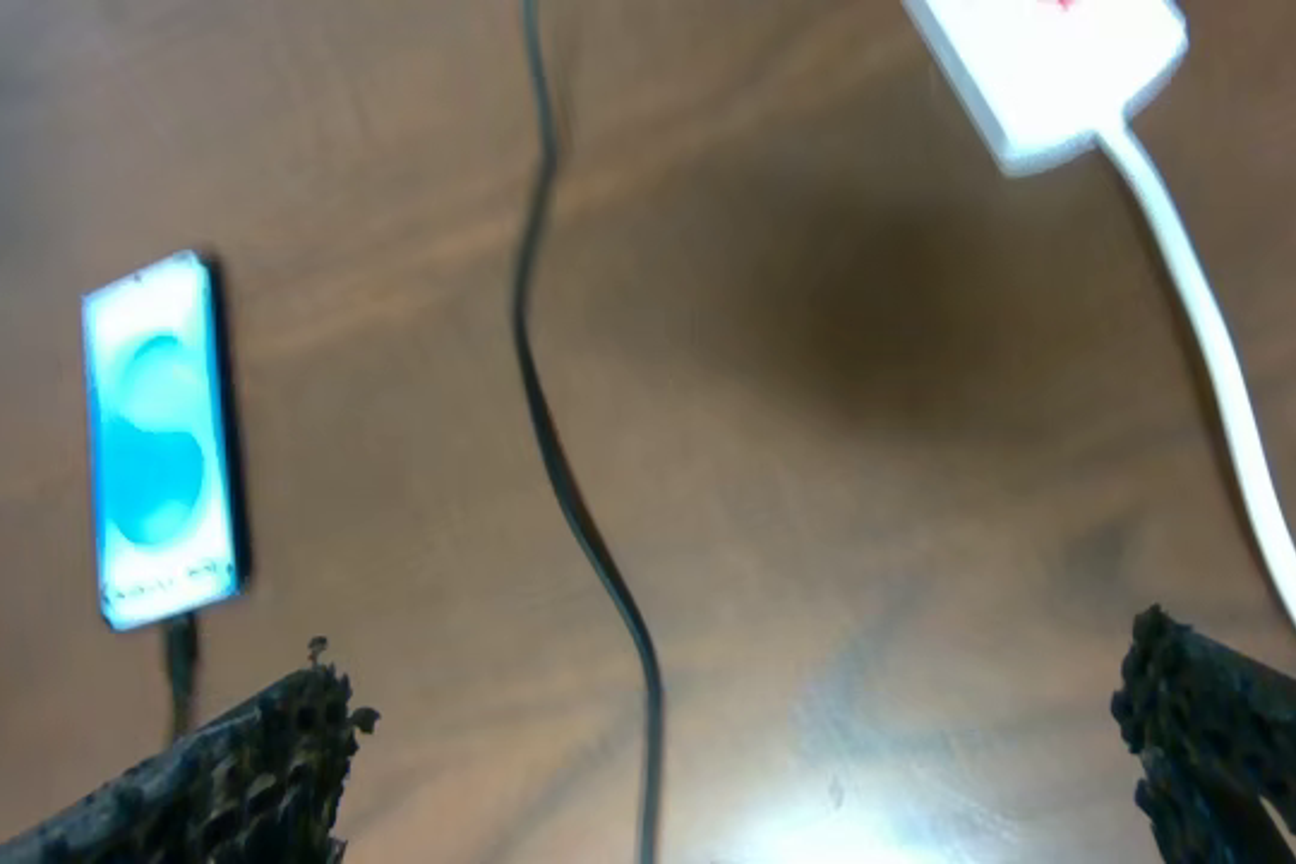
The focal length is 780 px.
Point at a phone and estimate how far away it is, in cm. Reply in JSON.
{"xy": [159, 404], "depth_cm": 34.1}
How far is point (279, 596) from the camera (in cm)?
31.7
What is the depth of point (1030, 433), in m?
0.254
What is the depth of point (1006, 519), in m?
0.251
